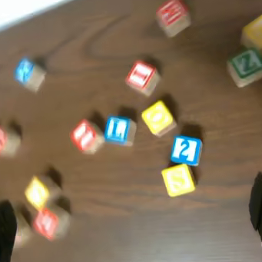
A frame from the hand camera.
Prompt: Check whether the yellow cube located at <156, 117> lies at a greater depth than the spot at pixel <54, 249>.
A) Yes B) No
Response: B

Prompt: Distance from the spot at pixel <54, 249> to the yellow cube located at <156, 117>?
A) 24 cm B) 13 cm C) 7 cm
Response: A

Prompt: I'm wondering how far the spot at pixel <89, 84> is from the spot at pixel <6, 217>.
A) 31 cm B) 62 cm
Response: A

